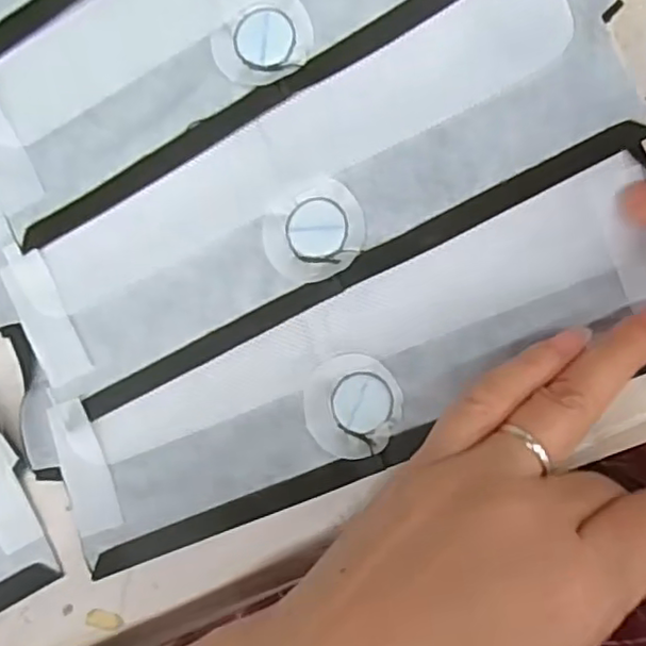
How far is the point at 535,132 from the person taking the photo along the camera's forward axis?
0.744 feet

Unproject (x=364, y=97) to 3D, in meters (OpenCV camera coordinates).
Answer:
(0.016, -0.079, 0.241)

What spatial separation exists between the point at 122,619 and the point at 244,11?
0.226 metres

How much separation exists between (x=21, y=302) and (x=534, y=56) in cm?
20.6

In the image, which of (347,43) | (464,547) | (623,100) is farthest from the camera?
(347,43)

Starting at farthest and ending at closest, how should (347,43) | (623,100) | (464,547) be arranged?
(347,43) → (623,100) → (464,547)

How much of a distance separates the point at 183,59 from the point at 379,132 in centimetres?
7.7

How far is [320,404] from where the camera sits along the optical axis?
0.786 ft

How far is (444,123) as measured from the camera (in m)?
0.234

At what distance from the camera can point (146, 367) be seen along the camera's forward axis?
0.834 ft

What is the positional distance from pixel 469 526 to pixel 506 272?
0.096 metres

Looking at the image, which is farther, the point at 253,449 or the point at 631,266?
the point at 253,449

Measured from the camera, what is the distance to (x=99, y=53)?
0.866 ft

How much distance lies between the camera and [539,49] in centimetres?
22.7

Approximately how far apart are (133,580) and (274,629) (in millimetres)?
88

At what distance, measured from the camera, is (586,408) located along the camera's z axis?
0.189 meters

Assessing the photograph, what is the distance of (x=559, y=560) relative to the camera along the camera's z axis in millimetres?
159

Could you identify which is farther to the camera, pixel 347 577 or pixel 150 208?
pixel 150 208

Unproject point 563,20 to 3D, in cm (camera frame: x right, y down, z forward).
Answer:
(8.2, -10.1, 22.5)

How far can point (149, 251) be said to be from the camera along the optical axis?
257 mm

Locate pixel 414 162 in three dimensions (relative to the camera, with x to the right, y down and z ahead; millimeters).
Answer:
(33, -56, 236)

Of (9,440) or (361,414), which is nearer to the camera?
(361,414)

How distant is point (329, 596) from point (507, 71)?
178mm
